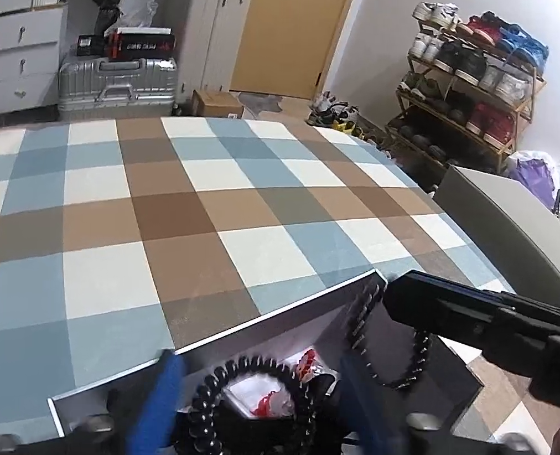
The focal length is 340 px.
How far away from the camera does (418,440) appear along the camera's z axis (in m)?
0.063

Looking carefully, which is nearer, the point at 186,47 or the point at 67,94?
the point at 67,94

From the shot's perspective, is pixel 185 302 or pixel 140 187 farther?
pixel 140 187

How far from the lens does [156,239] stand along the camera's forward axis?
0.256 metres

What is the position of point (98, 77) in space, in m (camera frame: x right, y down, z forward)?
(-0.660, -0.588, 1.059)

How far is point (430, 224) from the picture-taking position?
41.5 cm

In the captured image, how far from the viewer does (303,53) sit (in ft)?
7.078

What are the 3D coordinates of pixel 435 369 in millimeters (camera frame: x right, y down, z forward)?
(90, 77, 166)

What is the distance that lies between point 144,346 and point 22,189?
21.5 cm

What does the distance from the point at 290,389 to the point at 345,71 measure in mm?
2494

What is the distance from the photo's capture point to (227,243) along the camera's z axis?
0.275m

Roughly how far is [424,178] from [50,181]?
5.232ft

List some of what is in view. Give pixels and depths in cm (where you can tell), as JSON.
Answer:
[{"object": "white open box", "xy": [104, 393], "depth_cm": 10.1}, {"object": "shoe rack", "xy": [470, 83], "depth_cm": 122.6}, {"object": "black spiral-bead bracelet", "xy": [254, 421]}, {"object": "checked bedspread", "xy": [149, 227], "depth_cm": 26.4}]

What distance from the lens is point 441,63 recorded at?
1.291m

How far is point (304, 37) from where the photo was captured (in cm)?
207.6

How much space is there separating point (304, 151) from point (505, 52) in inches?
49.12

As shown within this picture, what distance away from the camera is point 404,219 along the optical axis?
0.400 meters

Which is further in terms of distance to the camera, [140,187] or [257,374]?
[140,187]
